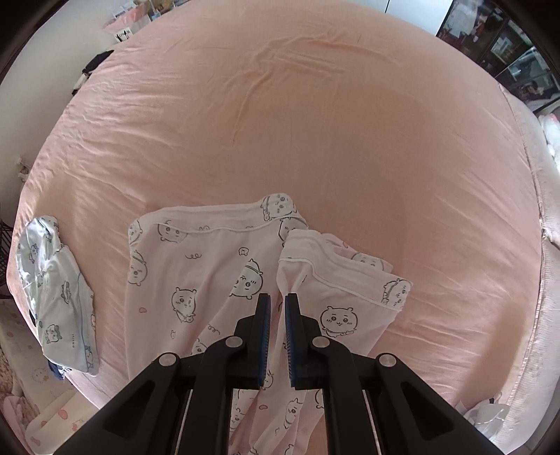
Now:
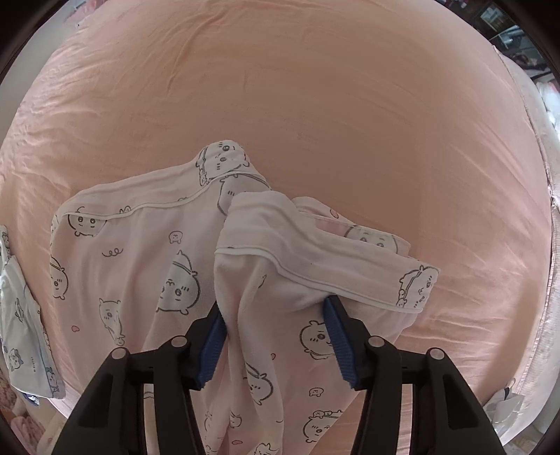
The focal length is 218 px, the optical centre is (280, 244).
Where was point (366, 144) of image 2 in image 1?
[378, 194]
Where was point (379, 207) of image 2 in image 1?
[375, 234]
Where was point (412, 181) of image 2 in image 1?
[401, 224]
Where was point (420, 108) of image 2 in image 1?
[422, 178]
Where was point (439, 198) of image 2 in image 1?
[418, 240]
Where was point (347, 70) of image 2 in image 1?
[380, 142]
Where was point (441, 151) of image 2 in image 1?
[428, 209]
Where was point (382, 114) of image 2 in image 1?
[394, 177]
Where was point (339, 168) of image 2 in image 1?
[357, 205]
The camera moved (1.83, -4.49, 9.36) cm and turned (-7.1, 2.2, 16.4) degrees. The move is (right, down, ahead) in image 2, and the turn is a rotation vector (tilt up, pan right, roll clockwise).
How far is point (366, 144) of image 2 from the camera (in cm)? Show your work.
Match in image 1: (378, 194)
Lens distortion: too large to triangulate
Depth ≈ 15.5 cm
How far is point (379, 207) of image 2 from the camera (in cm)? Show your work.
Match in image 1: (375, 234)
Lens distortion: too large to triangulate
Depth ≈ 15.7 cm
